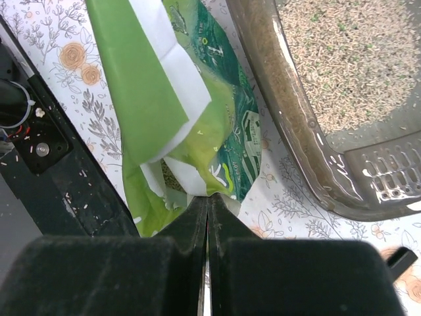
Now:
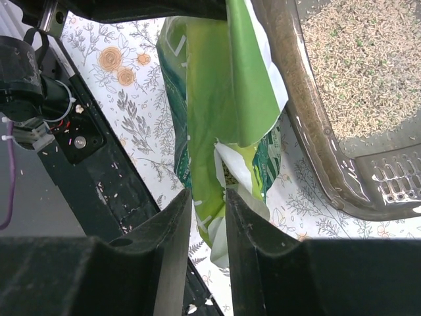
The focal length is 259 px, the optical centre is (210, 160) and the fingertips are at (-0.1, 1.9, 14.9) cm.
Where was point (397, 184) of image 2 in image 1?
[391, 179]
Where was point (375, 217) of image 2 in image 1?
[369, 217]
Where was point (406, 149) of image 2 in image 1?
[398, 140]
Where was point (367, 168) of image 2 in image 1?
[358, 163]
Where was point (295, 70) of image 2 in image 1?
[274, 59]
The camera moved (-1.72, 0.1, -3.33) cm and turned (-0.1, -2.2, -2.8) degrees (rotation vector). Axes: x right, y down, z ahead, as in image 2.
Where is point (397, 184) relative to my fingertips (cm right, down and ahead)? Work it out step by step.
Same point in image 1: (391, 179)
Lens distortion: small
Without the rotation = (391, 179) rotated by (0.1, 2.2, 2.8) degrees = (405, 188)
Disparity in x = 405 − 397 = 8 px, too small to triangulate
Depth by eye ≈ 26.4 cm
Right of the camera ≈ 19.3 cm
Down from the camera ≈ 2.5 cm
Offset = (right, down, depth) − fingertips = (19.3, 2.5, 26.4) − (-0.1, 1.9, 14.9) = (19.4, 0.6, 11.5) cm
Between the fingers? no
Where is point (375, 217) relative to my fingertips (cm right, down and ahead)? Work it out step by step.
Same point in image 1: (369, 217)
Lens distortion: small
Without the rotation = (369, 217) rotated by (0.1, 2.2, 2.8) degrees = (380, 226)
Disparity in y = 226 − 217 = 9 px, too small to triangulate
Depth by eye ≈ 27.0 cm
Right of the camera ≈ 17.4 cm
Down from the camera ≈ 6.0 cm
Offset = (right, down, depth) − fingertips = (17.4, 6.0, 27.0) − (-0.1, 1.9, 14.9) = (17.5, 4.1, 12.1) cm
Between the fingers? no
